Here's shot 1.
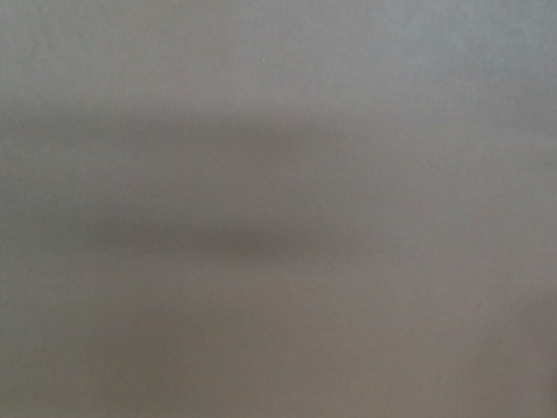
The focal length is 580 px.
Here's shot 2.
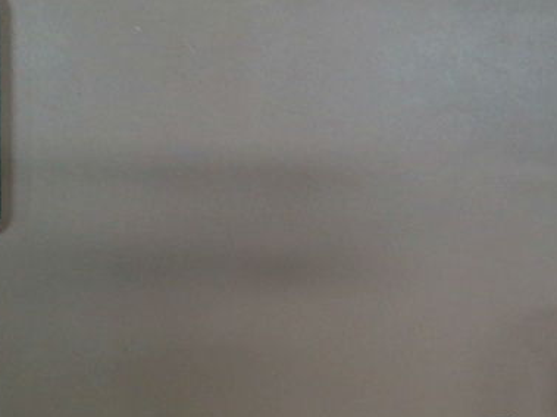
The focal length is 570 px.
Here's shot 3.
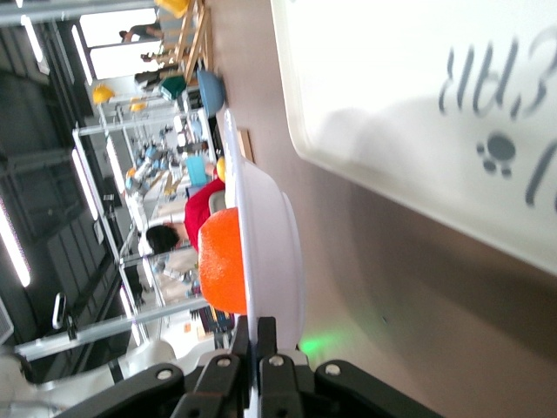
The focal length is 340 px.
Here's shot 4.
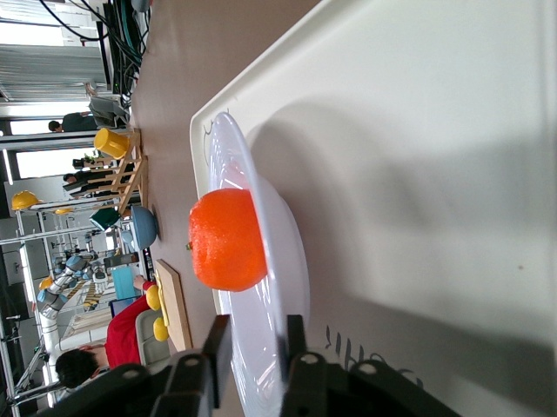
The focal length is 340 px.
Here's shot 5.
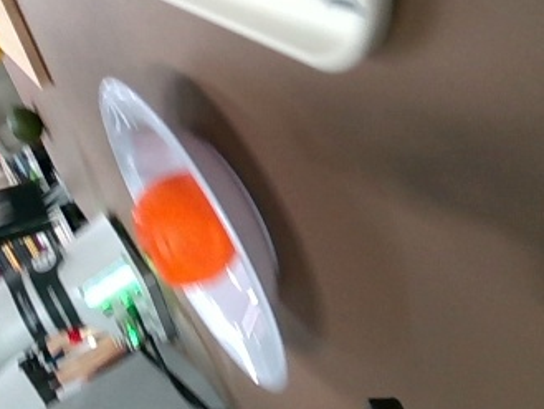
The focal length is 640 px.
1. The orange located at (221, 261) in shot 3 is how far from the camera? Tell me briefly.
205 mm, roughly.
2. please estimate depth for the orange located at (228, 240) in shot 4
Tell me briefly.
I'd estimate 200 mm.
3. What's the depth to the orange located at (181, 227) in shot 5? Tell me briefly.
Close to 372 mm.
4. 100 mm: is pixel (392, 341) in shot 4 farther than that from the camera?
Yep
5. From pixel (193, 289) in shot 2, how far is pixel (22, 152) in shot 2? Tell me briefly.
That's roughly 225 mm.
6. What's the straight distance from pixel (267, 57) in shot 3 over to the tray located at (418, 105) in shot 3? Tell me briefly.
Just about 329 mm.
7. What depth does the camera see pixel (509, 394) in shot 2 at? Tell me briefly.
Looks like 591 mm.
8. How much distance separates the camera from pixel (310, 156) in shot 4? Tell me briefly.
Somewhere near 207 mm.
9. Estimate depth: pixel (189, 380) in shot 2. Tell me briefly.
Somewhere near 647 mm.
